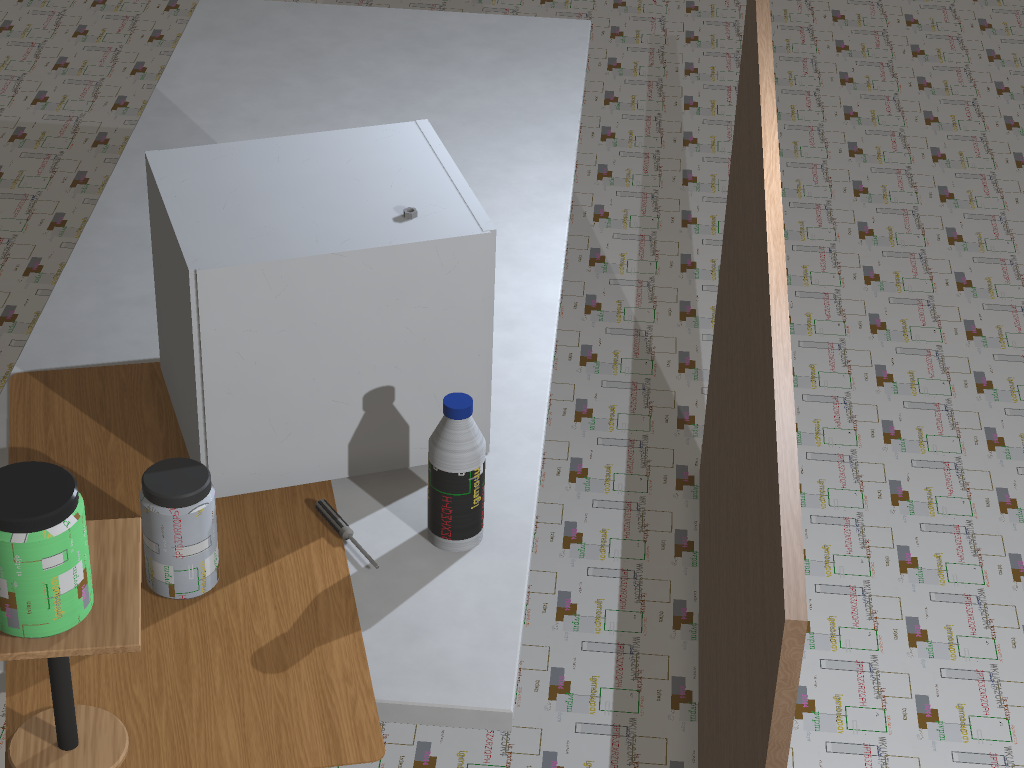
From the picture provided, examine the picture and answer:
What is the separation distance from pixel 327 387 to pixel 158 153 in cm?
32.4

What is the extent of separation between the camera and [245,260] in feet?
6.798

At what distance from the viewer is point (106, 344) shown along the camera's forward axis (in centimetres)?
245.3

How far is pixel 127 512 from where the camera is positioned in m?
2.184

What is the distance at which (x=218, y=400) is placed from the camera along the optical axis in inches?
84.36

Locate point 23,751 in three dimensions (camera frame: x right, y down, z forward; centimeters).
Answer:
(-43.7, 32.9, 187.5)

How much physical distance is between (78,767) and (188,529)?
265mm

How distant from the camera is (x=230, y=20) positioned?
10.583 feet

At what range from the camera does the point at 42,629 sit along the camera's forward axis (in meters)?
1.712

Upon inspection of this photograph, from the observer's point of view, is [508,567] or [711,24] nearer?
[508,567]

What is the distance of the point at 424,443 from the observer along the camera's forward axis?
2255 millimetres

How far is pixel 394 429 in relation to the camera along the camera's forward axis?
87.88 inches

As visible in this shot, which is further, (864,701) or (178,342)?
(864,701)

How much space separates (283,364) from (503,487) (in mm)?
279

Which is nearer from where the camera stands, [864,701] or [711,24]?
[864,701]

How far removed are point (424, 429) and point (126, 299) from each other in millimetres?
498

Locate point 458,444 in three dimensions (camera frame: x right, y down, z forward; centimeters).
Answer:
(-5.3, 6.0, 208.2)
